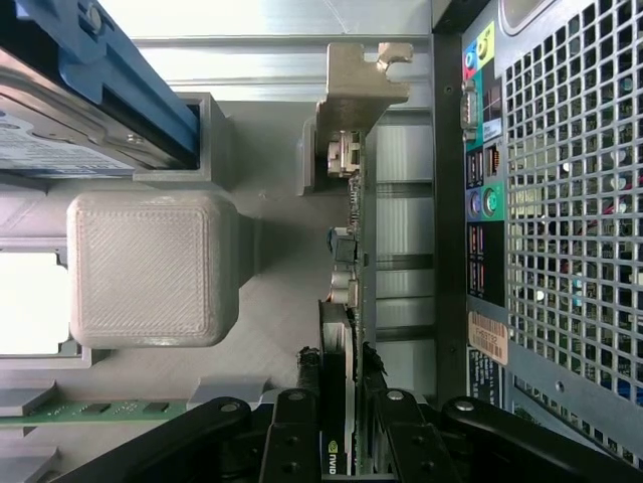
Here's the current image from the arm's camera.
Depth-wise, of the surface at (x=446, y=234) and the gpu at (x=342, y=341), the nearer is the gpu at (x=342, y=341).
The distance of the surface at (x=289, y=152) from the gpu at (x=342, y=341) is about 11.0 centimeters.
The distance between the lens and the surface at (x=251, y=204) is 20.8 centimeters.
